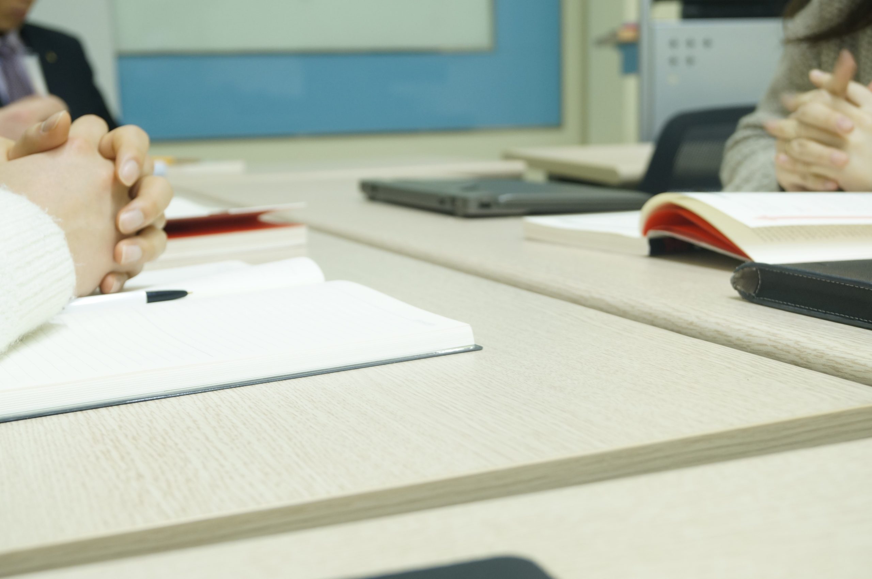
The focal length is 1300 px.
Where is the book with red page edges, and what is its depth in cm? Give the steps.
Pixel: (229, 233)
Edge pixels: (167, 233), (304, 231)
Span in pixels = sqrt((304 - 167)^2 + (233 - 231)^2) = 137 px
Actual span: about 13.0 cm
Distance from the camera = focal length * actual span / span in pixels = 1300 * 13.0 / 137 = 123.4 cm
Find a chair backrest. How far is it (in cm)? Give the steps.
Pixel: (691, 151)
Edge pixels: (649, 193), (752, 106)
Span in pixels = sqrt((752 - 649)^2 + (193 - 106)^2) = 135 px
Actual span: about 21.5 cm
Distance from the camera = focal length * actual span / span in pixels = 1300 * 21.5 / 135 = 207.0 cm
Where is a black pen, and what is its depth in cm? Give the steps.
Pixel: (123, 299)
Edge pixels: (64, 308), (187, 293)
Span in pixels = sqrt((187 - 64)^2 + (308 - 293)^2) = 124 px
Actual span: about 9.6 cm
Distance from the camera = focal length * actual span / span in pixels = 1300 * 9.6 / 124 = 100.6 cm
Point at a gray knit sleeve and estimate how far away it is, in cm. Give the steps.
Pixel: (752, 132)
Edge pixels: (734, 189), (806, 44)
Span in pixels = sqrt((806 - 734)^2 + (189 - 44)^2) = 162 px
Actual span: about 18.7 cm
Distance from the camera = focal length * actual span / span in pixels = 1300 * 18.7 / 162 = 150.1 cm
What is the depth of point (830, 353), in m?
0.877
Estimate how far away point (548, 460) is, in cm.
77.6
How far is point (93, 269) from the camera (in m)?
1.026
